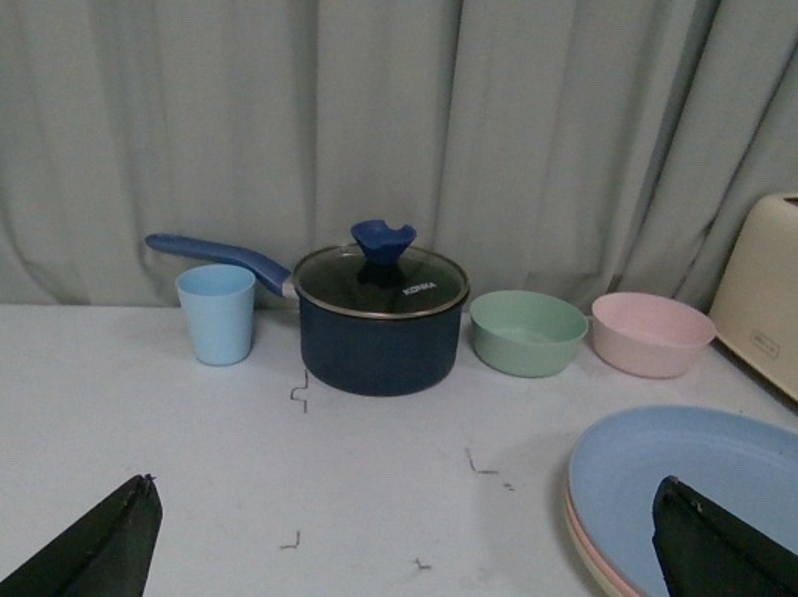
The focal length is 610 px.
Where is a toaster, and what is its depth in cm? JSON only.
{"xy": [769, 300], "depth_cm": 58.6}
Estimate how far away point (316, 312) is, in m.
0.55
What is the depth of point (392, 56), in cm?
53.8
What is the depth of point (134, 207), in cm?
63.0
